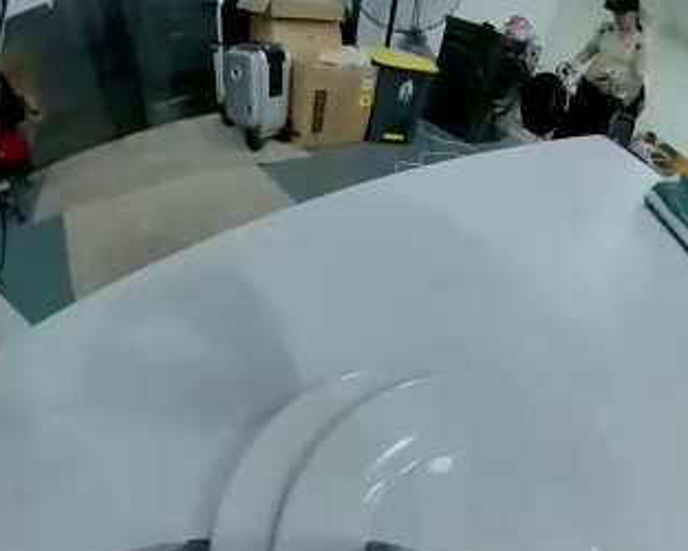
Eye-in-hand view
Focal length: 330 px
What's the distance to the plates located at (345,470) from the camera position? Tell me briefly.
The camera sees the plates located at (345,470) at a depth of 11.3 cm.
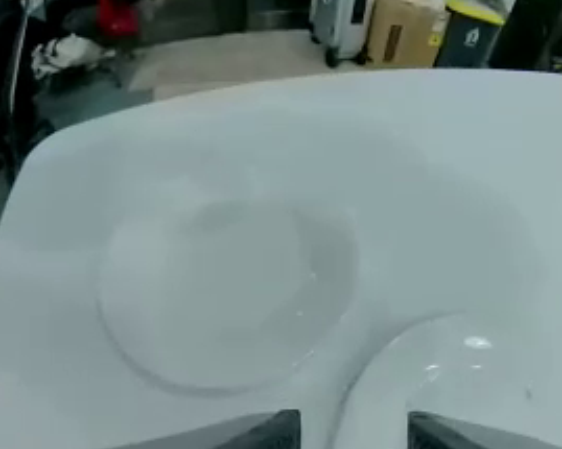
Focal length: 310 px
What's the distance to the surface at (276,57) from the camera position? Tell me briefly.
The camera sees the surface at (276,57) at a depth of 191.7 cm.
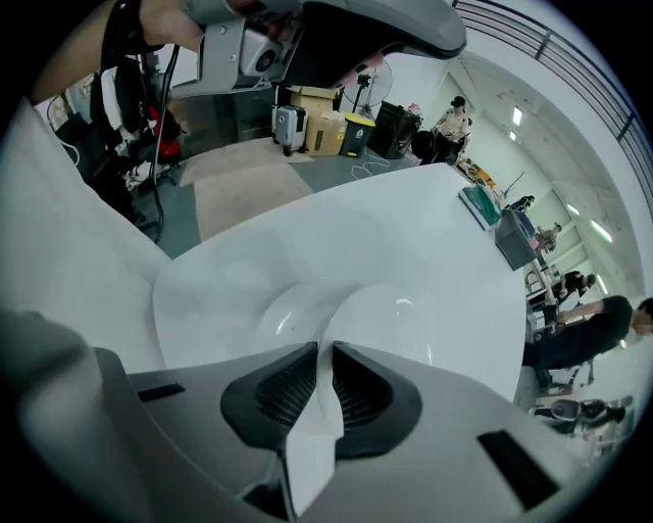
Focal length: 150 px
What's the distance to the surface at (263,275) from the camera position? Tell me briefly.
The camera sees the surface at (263,275) at a depth of 16.1 cm.
